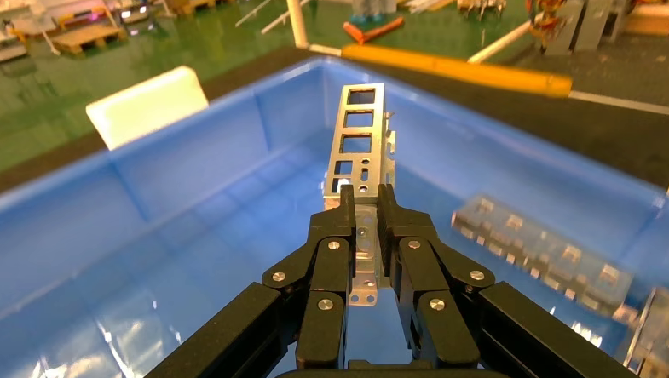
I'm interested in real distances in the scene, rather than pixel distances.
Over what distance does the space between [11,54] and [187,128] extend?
515.8 centimetres

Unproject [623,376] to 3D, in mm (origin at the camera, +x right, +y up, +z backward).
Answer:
(58, -38, -72)

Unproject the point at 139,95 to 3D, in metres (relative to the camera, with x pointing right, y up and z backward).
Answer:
(-0.213, 0.102, -0.412)

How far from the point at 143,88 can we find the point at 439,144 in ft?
1.062

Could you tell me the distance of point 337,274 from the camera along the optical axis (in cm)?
10.6

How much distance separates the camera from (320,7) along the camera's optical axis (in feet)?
15.762

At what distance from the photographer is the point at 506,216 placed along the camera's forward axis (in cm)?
27.6

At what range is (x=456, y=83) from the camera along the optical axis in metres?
0.534

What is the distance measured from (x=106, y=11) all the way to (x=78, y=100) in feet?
6.633

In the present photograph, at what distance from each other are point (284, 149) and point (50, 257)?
8.04 inches

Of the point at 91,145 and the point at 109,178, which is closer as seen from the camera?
the point at 109,178

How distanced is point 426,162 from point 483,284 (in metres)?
0.232

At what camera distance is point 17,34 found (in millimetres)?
3998

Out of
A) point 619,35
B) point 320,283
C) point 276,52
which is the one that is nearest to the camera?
point 320,283

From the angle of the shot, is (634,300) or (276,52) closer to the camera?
(634,300)

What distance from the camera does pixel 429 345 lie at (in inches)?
3.30

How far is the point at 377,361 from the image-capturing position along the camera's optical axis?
0.720 ft

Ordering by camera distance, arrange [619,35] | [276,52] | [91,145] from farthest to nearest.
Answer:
[619,35] → [276,52] → [91,145]

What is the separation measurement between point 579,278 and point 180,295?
0.877 ft

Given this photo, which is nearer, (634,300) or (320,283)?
(320,283)

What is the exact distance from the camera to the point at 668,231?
21.1 centimetres

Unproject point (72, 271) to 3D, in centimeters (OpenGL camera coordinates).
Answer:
(-19.2, -6.0, -27.3)

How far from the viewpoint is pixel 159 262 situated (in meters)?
0.280
